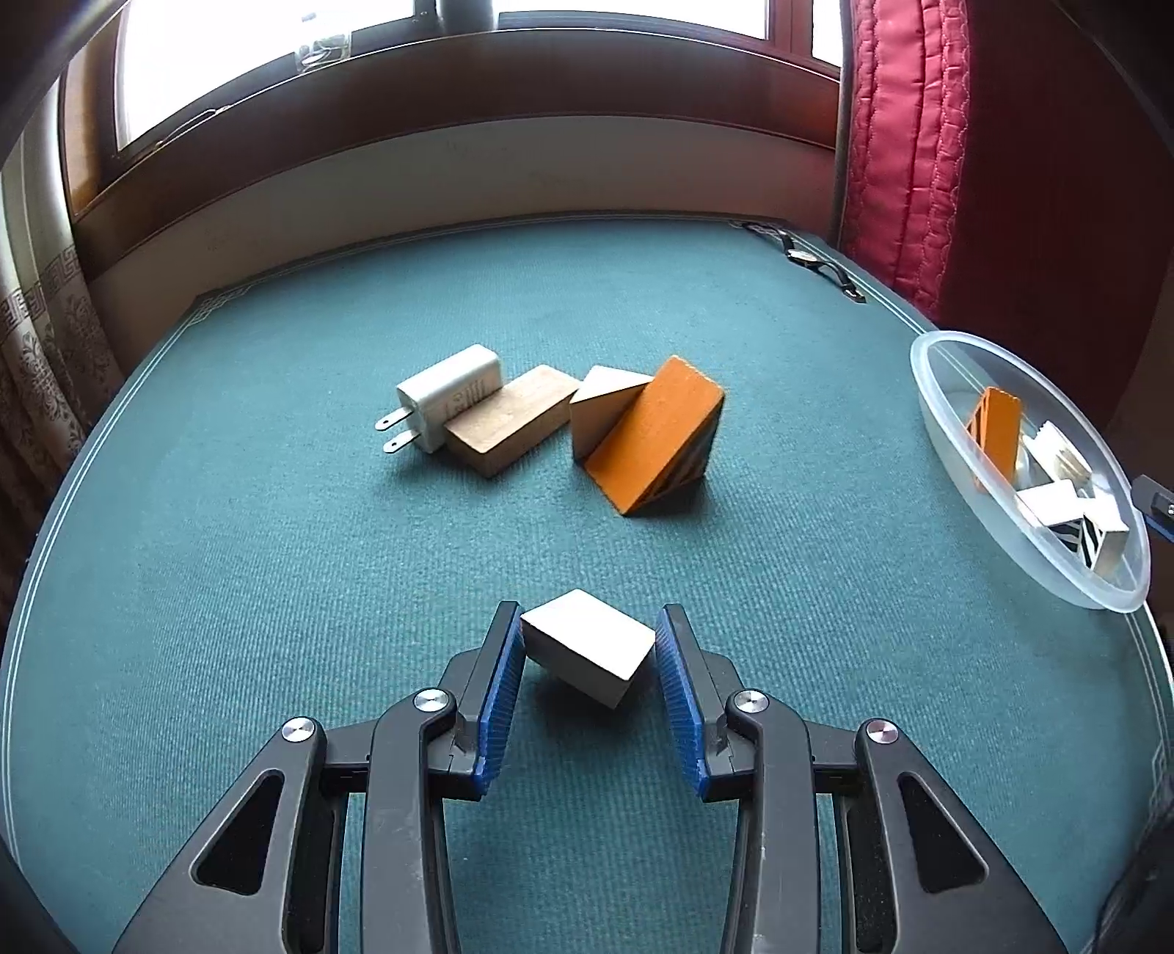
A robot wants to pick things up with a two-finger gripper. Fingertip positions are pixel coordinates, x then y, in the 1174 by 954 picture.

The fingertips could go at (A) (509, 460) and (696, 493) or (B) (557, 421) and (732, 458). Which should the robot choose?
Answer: B

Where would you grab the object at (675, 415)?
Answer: [[547, 429], [735, 450]]

